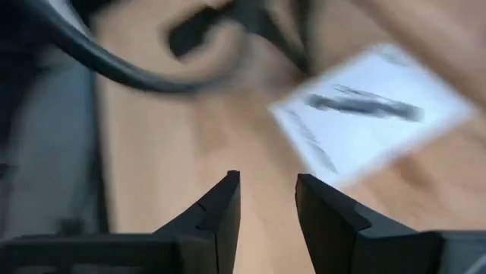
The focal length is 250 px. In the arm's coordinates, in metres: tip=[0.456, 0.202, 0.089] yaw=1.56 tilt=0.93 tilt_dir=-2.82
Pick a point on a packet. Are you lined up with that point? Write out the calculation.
Packet: at (380, 114)
Where the gripper would land if lowered vertically: (309, 217)
Error right in the picture ~ 0.067 m
Error up in the picture ~ 0.078 m
Picture right, in the arm's axes = (cos(yaw), sin(yaw)) = (cos(1.56), sin(1.56)) = (0.011, 1.000)
Picture up, in the arm's axes = (-sin(yaw), cos(yaw)) = (-1.000, 0.011)
Move = error right * picture right + error up * picture up = 0.067 * (0.011, 1.000) + 0.078 * (-1.000, 0.011) = (-0.077, 0.068) m
New position = tip + move = (0.456, 0.202) + (-0.077, 0.068) = (0.379, 0.270) m
Length of the move = sqrt((-0.077)**2 + 0.068**2) = 0.103 m
Lined up (within 0.02 m)? 0.103 >= 0.02, so no
